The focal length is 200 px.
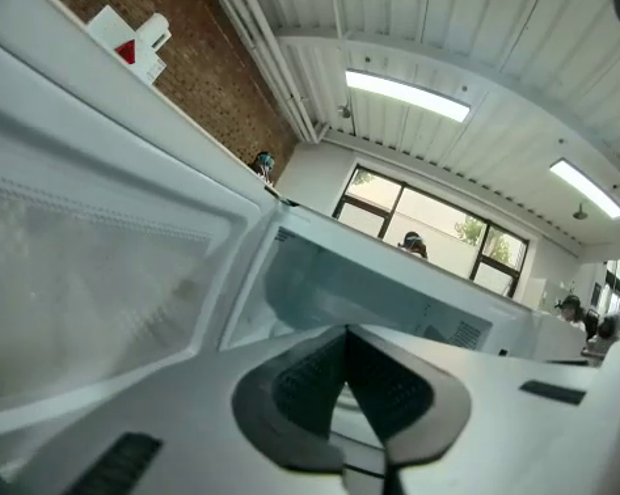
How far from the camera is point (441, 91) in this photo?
4.239 ft

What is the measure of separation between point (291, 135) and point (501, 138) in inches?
116.44

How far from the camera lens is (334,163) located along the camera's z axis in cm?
302.7

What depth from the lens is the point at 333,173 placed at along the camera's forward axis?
3026 millimetres

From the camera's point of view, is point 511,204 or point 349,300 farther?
point 511,204

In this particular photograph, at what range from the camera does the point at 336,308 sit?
45.4cm

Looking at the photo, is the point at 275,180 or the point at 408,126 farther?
the point at 275,180

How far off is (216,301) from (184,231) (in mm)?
94

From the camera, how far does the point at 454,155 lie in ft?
6.67

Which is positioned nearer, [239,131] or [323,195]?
[239,131]

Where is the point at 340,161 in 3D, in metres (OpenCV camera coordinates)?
(0.468, -1.406, 3.005)

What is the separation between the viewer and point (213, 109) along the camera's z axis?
166.1cm

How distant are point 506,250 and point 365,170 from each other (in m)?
2.85

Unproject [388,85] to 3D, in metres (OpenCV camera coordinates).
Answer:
(0.615, -1.354, 1.240)

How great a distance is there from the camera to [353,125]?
8.515 feet

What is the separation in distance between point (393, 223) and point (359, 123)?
1635 mm

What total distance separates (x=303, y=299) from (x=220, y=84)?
2.23 meters

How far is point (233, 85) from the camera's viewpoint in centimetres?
167.1

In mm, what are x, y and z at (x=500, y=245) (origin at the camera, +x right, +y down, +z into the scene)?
(3123, 41, 2382)

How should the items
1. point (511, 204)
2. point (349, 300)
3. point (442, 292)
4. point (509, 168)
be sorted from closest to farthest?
point (442, 292) < point (349, 300) < point (509, 168) < point (511, 204)

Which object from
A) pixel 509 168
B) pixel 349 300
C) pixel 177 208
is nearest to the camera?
pixel 177 208

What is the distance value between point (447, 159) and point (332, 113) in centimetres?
184.1

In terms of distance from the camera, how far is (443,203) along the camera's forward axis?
2.71m
